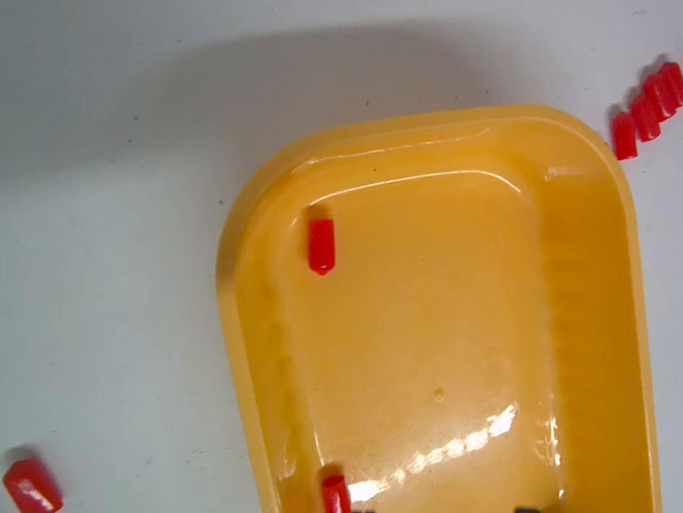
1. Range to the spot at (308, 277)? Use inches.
~9.0 inches.
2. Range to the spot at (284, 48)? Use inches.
~8.8 inches.
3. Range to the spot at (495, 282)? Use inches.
~9.3 inches.
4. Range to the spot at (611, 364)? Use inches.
~7.8 inches.
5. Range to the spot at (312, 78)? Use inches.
~8.9 inches.
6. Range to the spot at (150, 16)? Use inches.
~8.7 inches.
